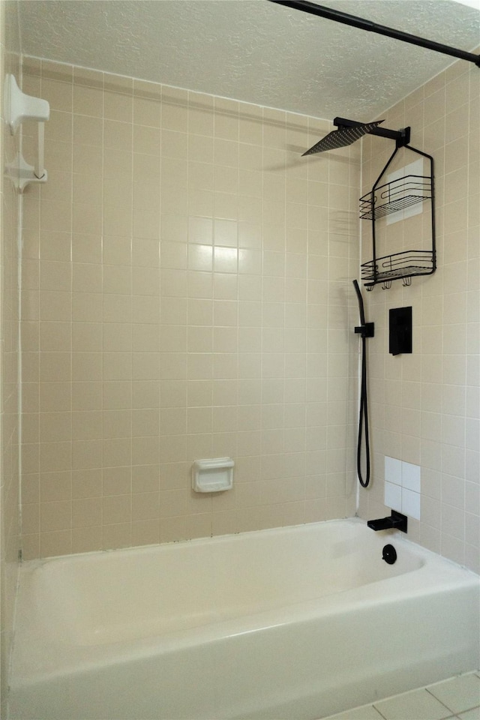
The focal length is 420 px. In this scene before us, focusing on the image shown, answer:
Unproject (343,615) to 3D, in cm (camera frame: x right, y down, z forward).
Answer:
(35, 87, 145)

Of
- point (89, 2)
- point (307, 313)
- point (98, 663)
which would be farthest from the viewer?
point (307, 313)

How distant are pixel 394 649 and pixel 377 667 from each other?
0.08m

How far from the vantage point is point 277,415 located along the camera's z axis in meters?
2.19

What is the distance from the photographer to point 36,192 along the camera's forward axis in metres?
1.79

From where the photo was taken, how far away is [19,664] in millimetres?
1184

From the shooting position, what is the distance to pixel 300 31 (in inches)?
62.8

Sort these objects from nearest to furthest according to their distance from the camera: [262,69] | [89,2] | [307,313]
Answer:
[89,2] < [262,69] < [307,313]

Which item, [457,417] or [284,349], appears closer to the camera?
[457,417]

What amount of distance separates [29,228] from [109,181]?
0.41 meters

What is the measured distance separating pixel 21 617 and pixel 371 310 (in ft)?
6.67

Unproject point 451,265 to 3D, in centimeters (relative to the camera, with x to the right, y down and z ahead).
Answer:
(90, -40, 180)

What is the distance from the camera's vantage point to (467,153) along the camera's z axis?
1.71 meters

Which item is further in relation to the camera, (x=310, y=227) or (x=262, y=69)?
(x=310, y=227)

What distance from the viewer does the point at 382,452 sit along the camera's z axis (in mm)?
2197

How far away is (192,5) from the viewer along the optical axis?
1.49 m

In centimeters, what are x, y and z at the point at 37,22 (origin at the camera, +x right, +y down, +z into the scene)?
(-75, -125, 157)

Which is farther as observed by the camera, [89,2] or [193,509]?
[193,509]

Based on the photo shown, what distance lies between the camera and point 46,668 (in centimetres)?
117

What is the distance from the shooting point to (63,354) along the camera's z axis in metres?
1.84

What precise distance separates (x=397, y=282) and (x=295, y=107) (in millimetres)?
1024

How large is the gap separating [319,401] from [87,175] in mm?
1563

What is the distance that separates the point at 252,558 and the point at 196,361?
1.01m
